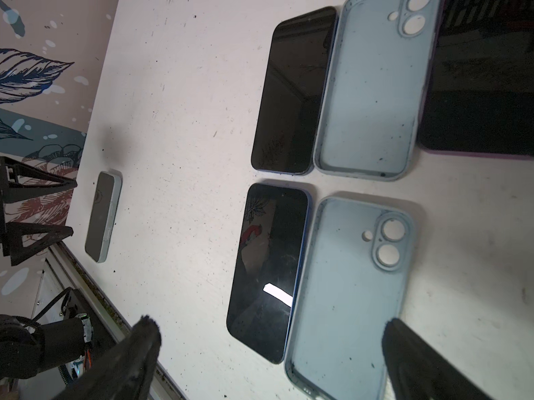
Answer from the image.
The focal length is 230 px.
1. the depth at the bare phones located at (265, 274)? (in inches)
Roughly 8.5 in.
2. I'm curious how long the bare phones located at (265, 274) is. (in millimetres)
It measures roughly 146 mm.
